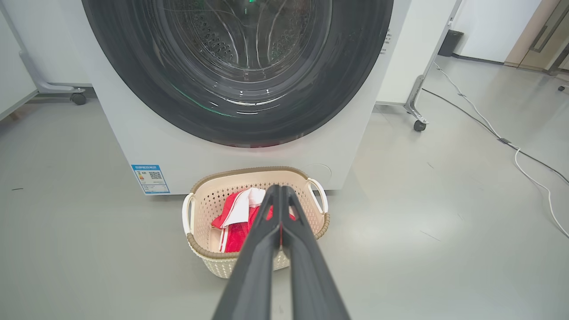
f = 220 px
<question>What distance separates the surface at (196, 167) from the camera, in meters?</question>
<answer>Around 0.549 m</answer>
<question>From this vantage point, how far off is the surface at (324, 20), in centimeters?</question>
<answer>Around 37.4 cm</answer>
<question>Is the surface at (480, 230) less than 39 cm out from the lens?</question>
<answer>No</answer>
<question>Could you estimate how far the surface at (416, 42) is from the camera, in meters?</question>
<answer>Around 0.947 m</answer>
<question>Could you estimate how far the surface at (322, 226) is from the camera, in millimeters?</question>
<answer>Around 437 mm</answer>
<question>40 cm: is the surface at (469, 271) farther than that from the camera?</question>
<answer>Yes</answer>
